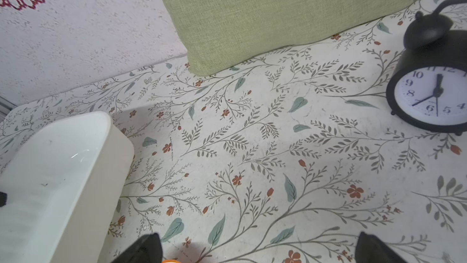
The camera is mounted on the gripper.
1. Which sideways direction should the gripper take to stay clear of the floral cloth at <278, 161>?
left
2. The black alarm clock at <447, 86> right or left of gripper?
right
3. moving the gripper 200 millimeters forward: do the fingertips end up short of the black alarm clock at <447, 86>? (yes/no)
no
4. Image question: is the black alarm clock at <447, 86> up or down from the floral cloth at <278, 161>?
up
